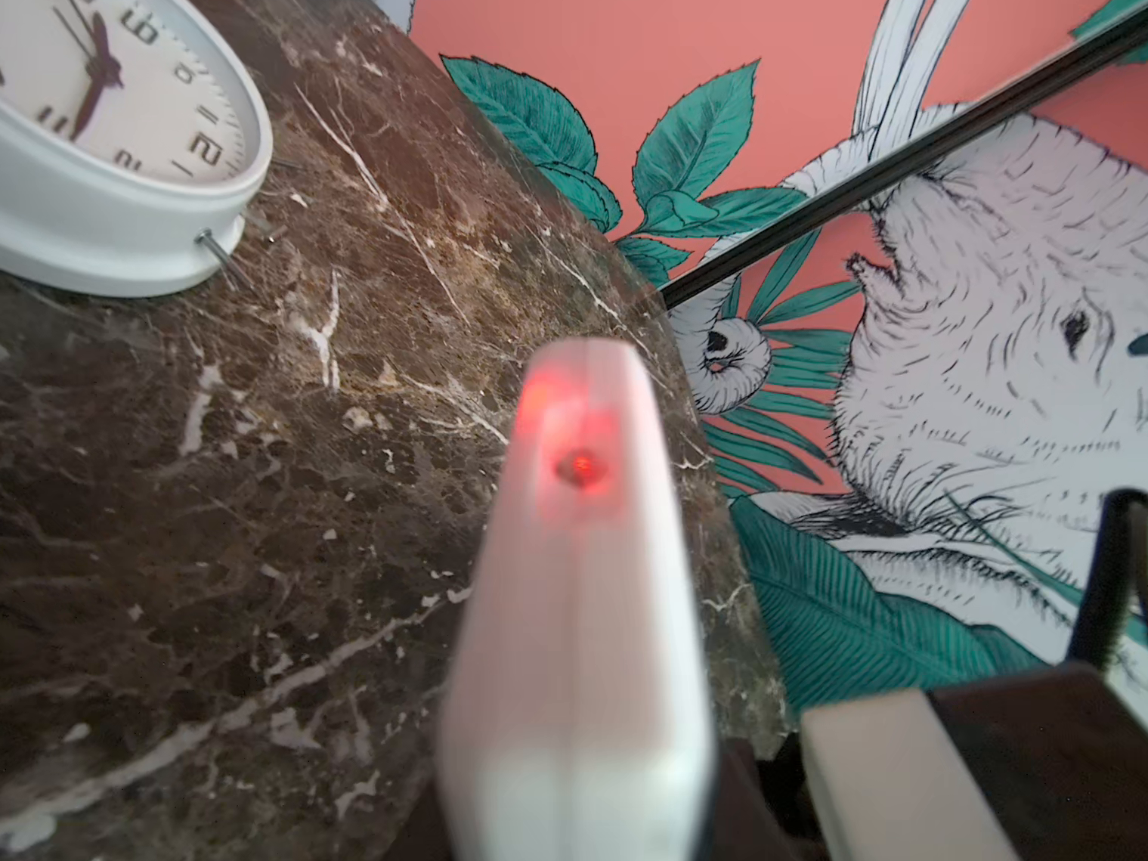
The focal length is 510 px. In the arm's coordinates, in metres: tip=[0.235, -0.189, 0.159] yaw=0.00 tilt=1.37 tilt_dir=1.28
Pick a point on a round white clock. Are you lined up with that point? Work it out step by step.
Round white clock: at (74, 138)
Going straight down, the gripper lands at: (184, 797)
Gap right in the image ≈ -0.124 m
Gap up in the image ≈ 0.139 m
Image right, in the arm's axes = (cos(yaw), sin(yaw)) = (cos(0.00), sin(0.00)) = (1.000, 0.000)
Image up, in the arm's axes = (-sin(yaw), cos(yaw)) = (0.000, 1.000)
Move = gap right × image right + gap up × image up = -0.124 × (1.000, 0.000) + 0.139 × (0.000, 1.000) = (-0.124, 0.139) m
Goal = tip + move = (0.235, -0.189) + (-0.124, 0.139) = (0.111, -0.050) m
Length of the move = √((-0.124)² + 0.139²) = 0.186 m
Lined up (within 0.02 m)? 0.186 ≥ 0.02, so no
